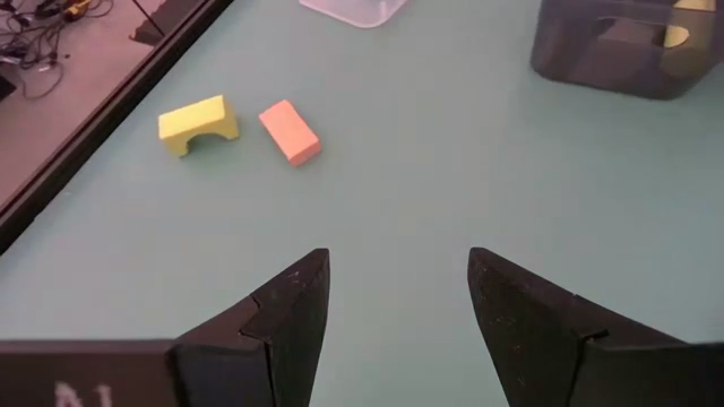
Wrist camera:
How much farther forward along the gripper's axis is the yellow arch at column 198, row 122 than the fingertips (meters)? Approximately 0.222 m.
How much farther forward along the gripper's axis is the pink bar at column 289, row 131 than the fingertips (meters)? Approximately 0.218 m.
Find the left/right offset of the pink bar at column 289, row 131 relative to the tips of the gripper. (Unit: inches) Left: 3.0 in.
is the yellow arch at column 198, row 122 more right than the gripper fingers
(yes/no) No.
